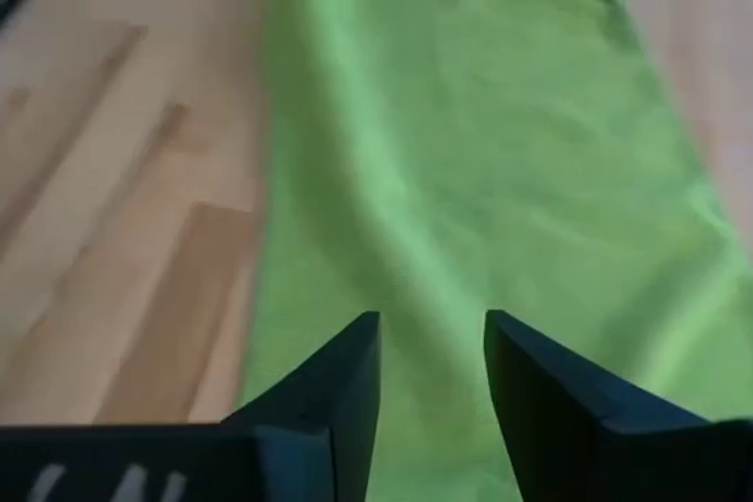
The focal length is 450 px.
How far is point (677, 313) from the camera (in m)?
0.246
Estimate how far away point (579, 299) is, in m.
0.247
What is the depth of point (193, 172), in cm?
26.9
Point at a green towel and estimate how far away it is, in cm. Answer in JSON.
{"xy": [491, 186], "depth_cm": 27.3}
